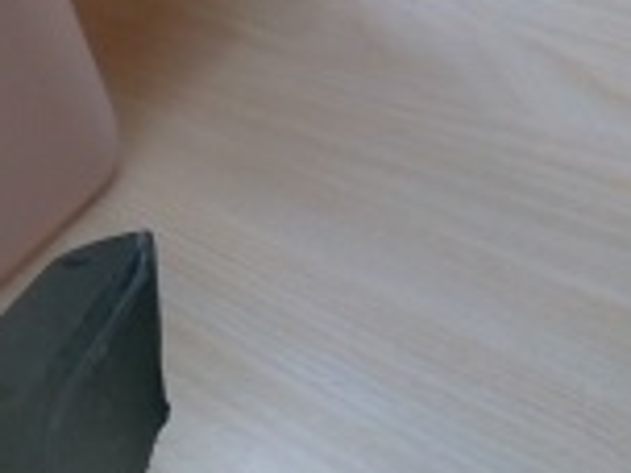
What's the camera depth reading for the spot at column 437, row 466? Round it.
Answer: approx. 18 cm
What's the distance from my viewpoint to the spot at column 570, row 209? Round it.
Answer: approx. 21 cm
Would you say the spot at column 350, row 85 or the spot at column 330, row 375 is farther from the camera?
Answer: the spot at column 350, row 85
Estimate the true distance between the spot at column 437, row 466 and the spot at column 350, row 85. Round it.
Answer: approx. 12 cm
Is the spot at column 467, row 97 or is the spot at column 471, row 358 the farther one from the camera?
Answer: the spot at column 467, row 97
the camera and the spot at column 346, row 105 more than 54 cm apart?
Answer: no
